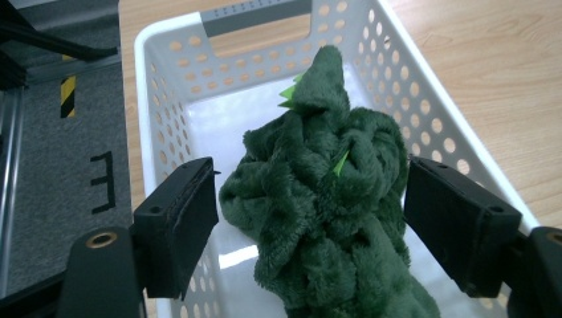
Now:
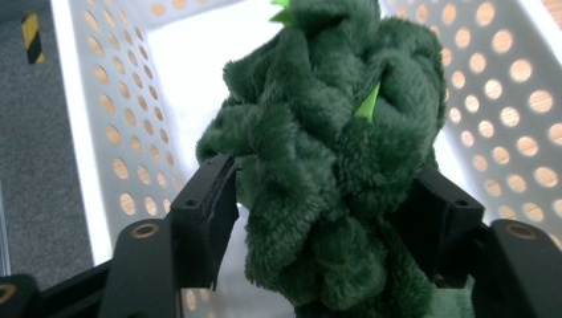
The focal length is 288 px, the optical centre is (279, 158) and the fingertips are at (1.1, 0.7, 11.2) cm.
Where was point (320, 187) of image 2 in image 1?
[305, 213]
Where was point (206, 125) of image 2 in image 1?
[228, 175]
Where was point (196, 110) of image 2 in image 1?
[219, 165]
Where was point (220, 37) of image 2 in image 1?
[240, 112]
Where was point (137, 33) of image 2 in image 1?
[179, 106]
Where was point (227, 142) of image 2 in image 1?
[244, 187]
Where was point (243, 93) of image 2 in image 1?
[257, 153]
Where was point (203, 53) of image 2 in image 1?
[226, 122]
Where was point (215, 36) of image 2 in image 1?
[236, 110]
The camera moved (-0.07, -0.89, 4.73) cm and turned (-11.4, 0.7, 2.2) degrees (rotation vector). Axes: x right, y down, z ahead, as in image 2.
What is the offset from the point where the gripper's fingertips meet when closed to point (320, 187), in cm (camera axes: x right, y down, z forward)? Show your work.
Same point in image 1: (305, 213)
Lens distortion: small
With the camera's turn undone = (305, 213) rotated by (11.4, -0.7, -2.2) degrees = (302, 154)
Parallax in y = 154 − 187 = -33 px
Pixels from centre = 154 − 158 = -4 px
Depth = (focal length × move down − pixels from centre × move ahead) ÷ parallax = (288 × (-0.89) − (-4) × 4.73) ÷ (-33) = (-256.32 − (-18.92)) ÷ (-33) = -237.4 ÷ (-33) = 7.2 cm
Right of the camera = (x − centre x) × depth ÷ focal length = (320 − 279) × 7.2 ÷ 288 = 1.0 cm
Down from the camera = (y − centre y) × depth ÷ focal length = (187 − 158) × 7.2 ÷ 288 = 0.7 cm
From the fingertips = (right, down, depth) − fingertips = (1.0, 0.7, 7.2) − (1.1, 0.7, 11.2) = (-0.1, 0.0, -4.0) cm
Would closing now pinch that exact spot? maybe
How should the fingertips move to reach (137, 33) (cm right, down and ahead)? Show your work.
Same point in image 1: (179, 106)
Lens distortion: small
With the camera's turn undone = (179, 106) rotated by (11.4, -0.7, -2.2) degrees = (166, 48)
Parallax in x = 166 − 137 = 29 px
Pixels from centre = 166 − 279 = -113 px
Depth = (focal length × move right − pixels from centre × move ahead) ÷ parallax = (288 × (-0.07) − (-113) × 4.73) ÷ 29 = (-20.16 − (-534.49)) ÷ 29 = 514.33 ÷ 29 = 17.7 cm
Right of the camera ≈ -8.9 cm
Down from the camera ≈ -7.7 cm
From the fingertips = (right, down, depth) − fingertips = (-8.9, -7.7, 17.7) − (1.1, 0.7, 11.2) = (-10.0, -8.4, 6.5) cm
Would closing now pinch that exact spot? no
